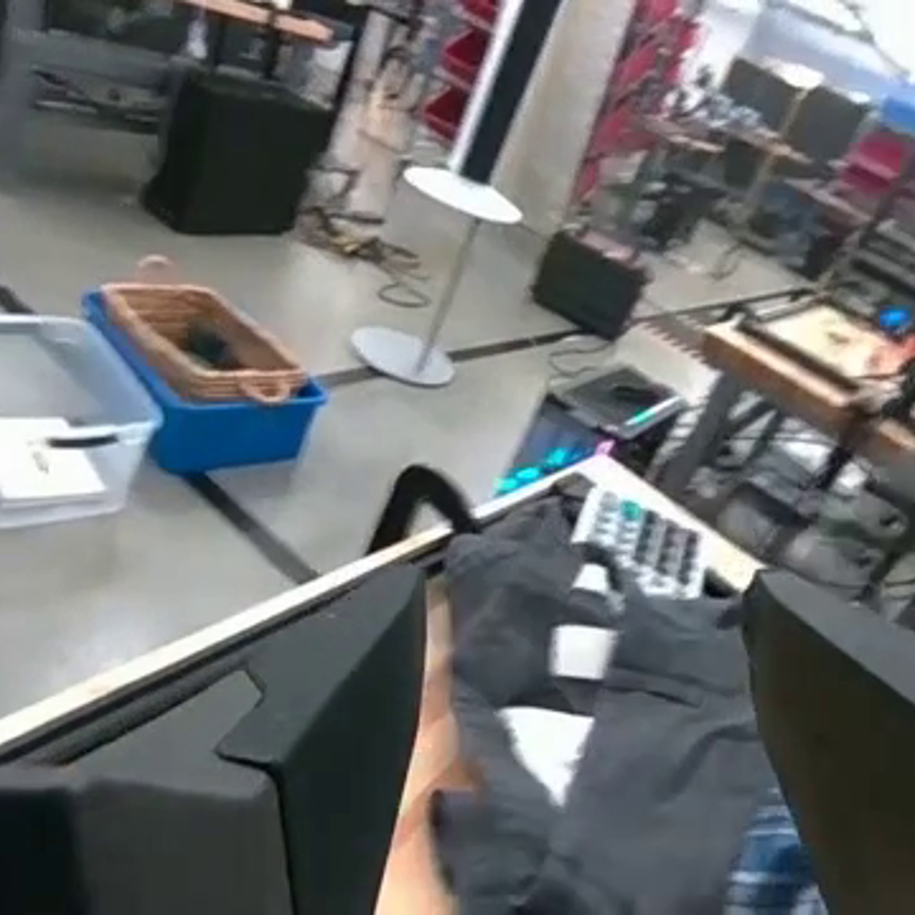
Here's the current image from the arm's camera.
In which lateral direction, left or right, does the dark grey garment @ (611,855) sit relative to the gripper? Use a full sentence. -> Relative to my fingers, the dark grey garment @ (611,855) is on my right.
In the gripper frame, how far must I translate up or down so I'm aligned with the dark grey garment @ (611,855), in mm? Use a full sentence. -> Looking through the wrist camera, the vertical separation between the gripper's forward line and the dark grey garment @ (611,855) is 318 millimeters down.
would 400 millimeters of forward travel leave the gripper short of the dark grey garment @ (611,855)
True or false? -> False.
